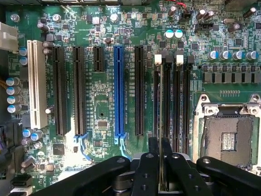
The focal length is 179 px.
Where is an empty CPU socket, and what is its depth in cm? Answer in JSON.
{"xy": [229, 139], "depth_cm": 18.9}
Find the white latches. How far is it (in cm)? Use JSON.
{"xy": [157, 59], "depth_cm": 16.6}
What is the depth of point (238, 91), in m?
0.187
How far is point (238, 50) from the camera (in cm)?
18.5
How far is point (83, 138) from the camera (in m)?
0.179
